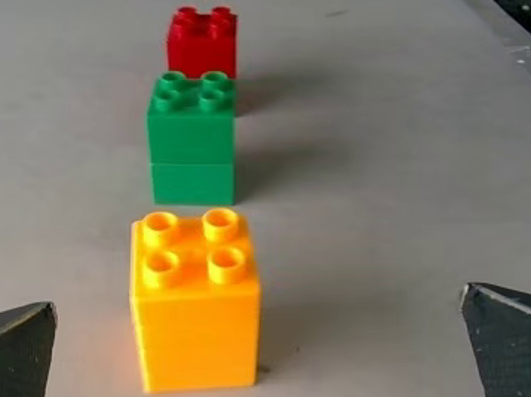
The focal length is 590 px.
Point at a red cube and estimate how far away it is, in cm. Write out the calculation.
Pixel: (200, 39)
Edge pixels: (166, 42), (235, 42)
Apparent size = 235 - 166 = 69 px
True size ≈ 2.9 cm
Distance = focal length × true size / apparent size = 590 × 2.9 / 69 = 24.8 cm
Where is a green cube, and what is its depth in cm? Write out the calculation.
Pixel: (192, 113)
Edge pixels: (147, 117), (233, 119)
Apparent size = √((233 - 147)² + (119 - 117)²) = 86 px
True size ≈ 3.0 cm
Distance = focal length × true size / apparent size = 590 × 3.0 / 86 = 20.6 cm
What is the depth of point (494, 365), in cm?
9.3
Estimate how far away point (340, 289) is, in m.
0.187
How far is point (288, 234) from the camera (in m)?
0.209
